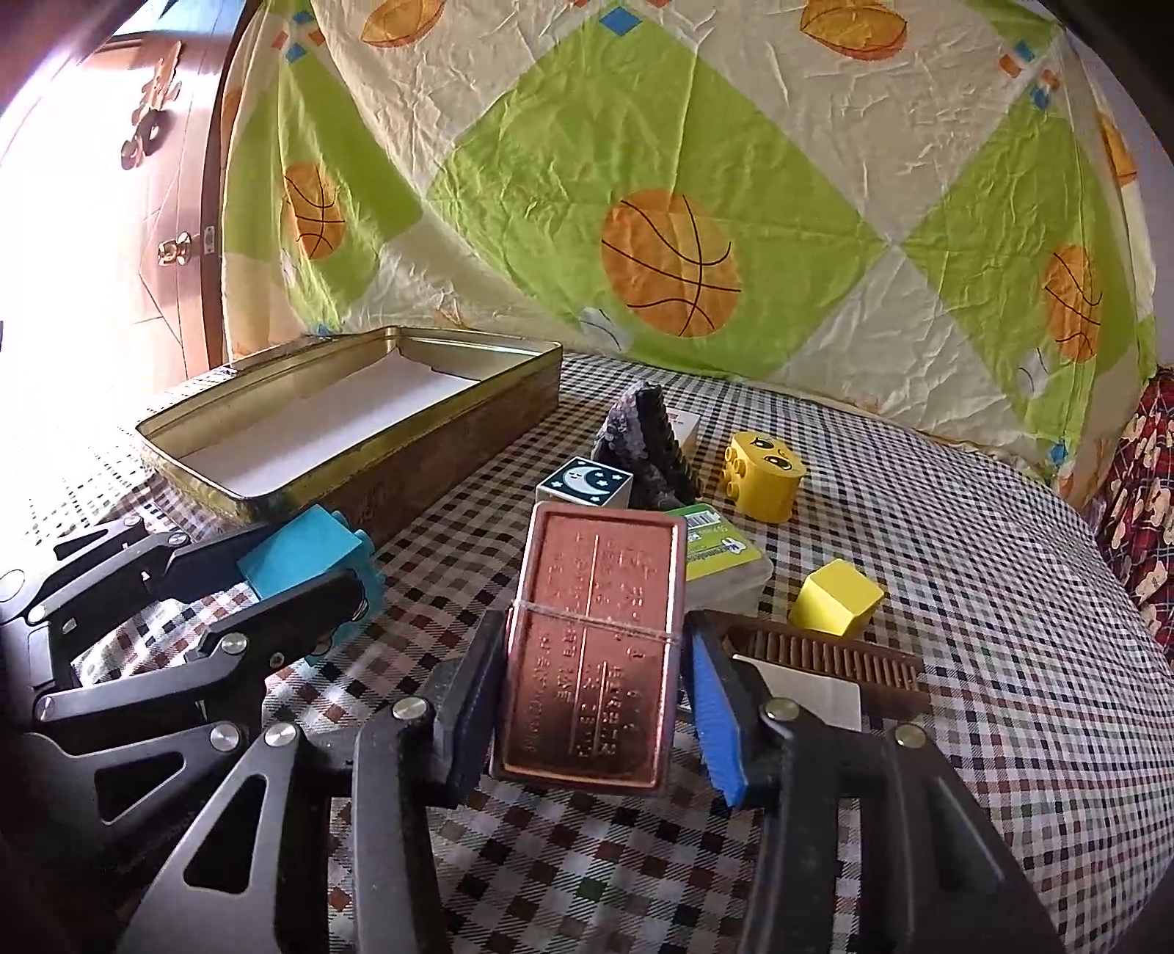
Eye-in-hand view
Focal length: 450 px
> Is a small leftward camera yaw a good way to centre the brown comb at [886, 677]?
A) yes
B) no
B)
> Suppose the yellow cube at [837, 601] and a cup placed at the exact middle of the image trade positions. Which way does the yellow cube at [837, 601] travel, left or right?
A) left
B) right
A)
